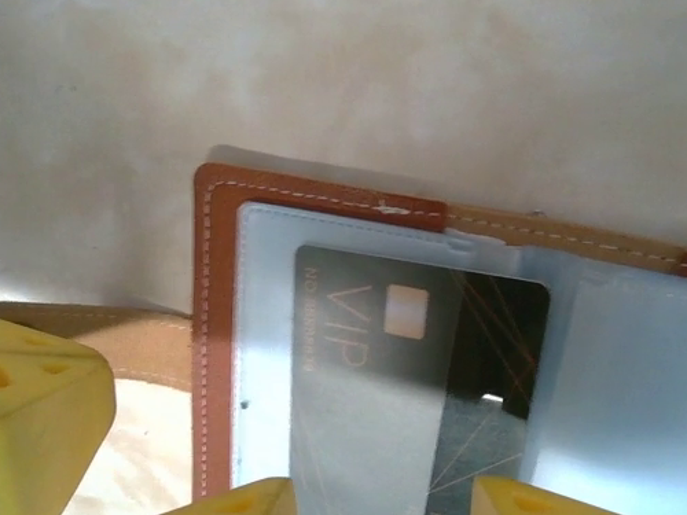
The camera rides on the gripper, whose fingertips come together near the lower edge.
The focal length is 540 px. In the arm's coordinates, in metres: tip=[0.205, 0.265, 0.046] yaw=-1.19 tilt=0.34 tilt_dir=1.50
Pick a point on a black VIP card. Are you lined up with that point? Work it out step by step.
Black VIP card: pixel (415, 355)
Where the gripper would land: (425, 414)
Gap right in the image ≈ -0.003 m
Gap up in the image ≈ 0.014 m
Image right, in the arm's axes = (cos(yaw), sin(yaw)) = (cos(-1.19), sin(-1.19)) = (0.372, -0.928)
Image up, in the arm's axes = (-sin(yaw), cos(yaw)) = (0.928, 0.372)
Move = gap right · image right + gap up · image up = -0.003 · (0.372, -0.928) + 0.014 · (0.928, 0.372) = (0.012, 0.008) m
Goal = tip + move = (0.205, 0.265) + (0.012, 0.008) = (0.217, 0.273) m
Length of the move = √(0.012² + 0.008²) = 0.014 m
Lined up (within 0.02 m)? 0.014 < 0.02, so yes
